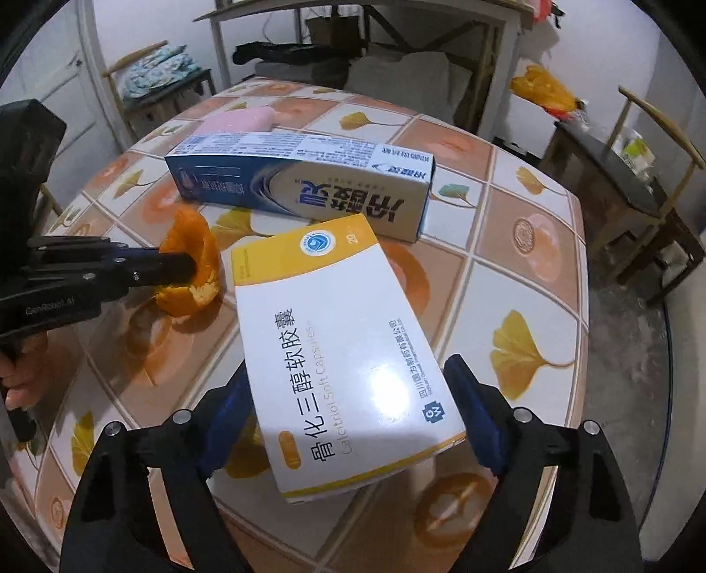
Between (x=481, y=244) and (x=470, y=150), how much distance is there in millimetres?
140

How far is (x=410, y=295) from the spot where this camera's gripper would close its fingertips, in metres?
0.05

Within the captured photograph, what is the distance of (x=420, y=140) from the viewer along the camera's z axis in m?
0.24

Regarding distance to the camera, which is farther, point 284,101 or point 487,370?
point 284,101

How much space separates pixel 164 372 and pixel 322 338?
0.10 metres

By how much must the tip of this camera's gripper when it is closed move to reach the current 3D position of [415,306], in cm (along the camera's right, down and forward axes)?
(3.5, -2.8, 1.5)

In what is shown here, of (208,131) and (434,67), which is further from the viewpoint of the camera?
(434,67)

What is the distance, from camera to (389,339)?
0.10 m

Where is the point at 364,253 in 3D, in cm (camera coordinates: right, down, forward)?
(0.7, -1.7, 12.3)

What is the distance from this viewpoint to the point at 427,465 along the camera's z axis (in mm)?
101

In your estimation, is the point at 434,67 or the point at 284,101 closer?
the point at 284,101

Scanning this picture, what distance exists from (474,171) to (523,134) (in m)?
1.32

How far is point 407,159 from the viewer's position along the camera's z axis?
5.61 inches

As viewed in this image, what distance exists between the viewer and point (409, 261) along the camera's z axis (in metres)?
0.16

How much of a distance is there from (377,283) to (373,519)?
10.7 cm

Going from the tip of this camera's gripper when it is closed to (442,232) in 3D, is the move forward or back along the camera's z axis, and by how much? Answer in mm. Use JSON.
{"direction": "forward", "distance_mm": 43}

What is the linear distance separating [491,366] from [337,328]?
8.5 cm

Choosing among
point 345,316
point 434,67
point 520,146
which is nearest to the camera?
point 345,316

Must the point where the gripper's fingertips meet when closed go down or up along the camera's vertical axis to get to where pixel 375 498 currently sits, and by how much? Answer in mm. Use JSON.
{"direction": "down", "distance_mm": 54}

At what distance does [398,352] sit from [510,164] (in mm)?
255

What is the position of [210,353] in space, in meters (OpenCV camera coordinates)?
(-0.075, 0.033, 0.130)

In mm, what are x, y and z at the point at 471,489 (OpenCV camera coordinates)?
(57, 92, 92)

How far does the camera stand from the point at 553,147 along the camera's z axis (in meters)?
0.64

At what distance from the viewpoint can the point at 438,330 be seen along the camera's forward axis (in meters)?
0.14

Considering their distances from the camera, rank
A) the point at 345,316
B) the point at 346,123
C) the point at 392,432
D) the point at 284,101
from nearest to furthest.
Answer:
the point at 392,432 → the point at 345,316 → the point at 346,123 → the point at 284,101

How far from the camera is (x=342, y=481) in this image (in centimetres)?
7.4

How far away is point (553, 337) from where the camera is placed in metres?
0.13
